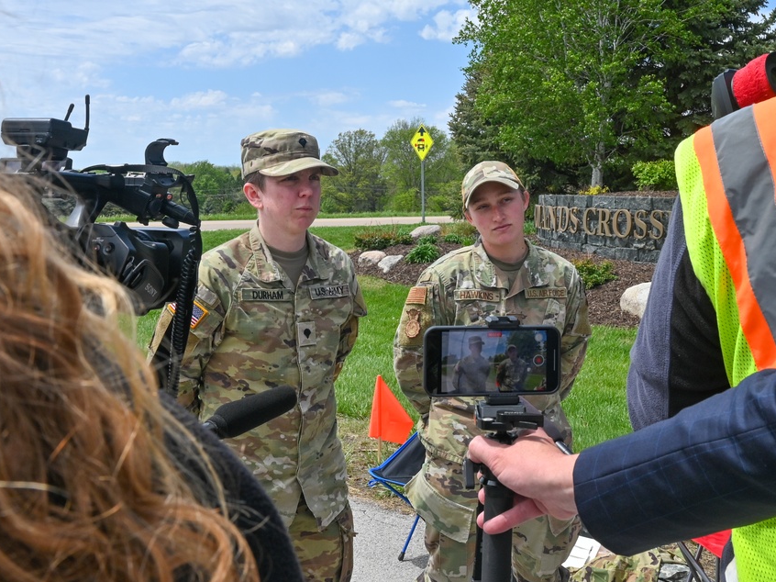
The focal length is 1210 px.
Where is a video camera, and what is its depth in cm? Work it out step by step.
Location: (120, 241)
Edges: (32, 120), (192, 310)
Size in pixels = sqrt((192 - 32)^2 + (310 - 120)^2) = 248 px
Actual size ≈ 34.2 cm
Distance from the camera = focal length * actual size / size in pixels = 1210 * 34.2 / 248 = 166.9 cm
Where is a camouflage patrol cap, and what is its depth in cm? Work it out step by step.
Location: (282, 153)
Edges: (241, 151), (336, 168)
Size in pixels = sqrt((336 - 241)^2 + (168 - 151)^2) = 97 px
Actual size ≈ 20.1 cm
Distance from the camera = focal length * actual size / size in pixels = 1210 * 20.1 / 97 = 250.7 cm
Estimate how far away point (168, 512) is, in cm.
96.3
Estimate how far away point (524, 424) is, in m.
1.52
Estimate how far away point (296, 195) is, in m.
2.48
